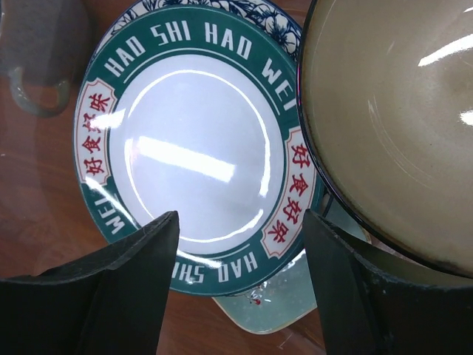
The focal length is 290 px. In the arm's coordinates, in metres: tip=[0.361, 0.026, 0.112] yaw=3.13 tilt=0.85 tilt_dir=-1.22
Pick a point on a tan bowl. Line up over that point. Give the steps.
Tan bowl: at (386, 66)
Spot straight below the gripper: (269, 201)
Offset right in the picture ≈ 0.065 m
Offset up in the picture ≈ 0.068 m
Picture right, in the arm's axes = (cos(yaw), sin(yaw)) = (cos(3.13), sin(3.13)) = (-1.000, 0.012)
Picture up, in the arm's axes = (-sin(yaw), cos(yaw)) = (-0.012, -1.000)
Move = offset right × picture right + offset up × picture up = 0.065 × (-1.000, 0.012) + 0.068 × (-0.012, -1.000) = (-0.066, -0.067) m
New position = tip + move = (0.361, 0.026) + (-0.066, -0.067) = (0.295, -0.041) m
Length of the move = √((-0.066)² + (-0.067)²) = 0.094 m
Lined up already (within 0.02 m)? 0.094 ≥ 0.02, so no
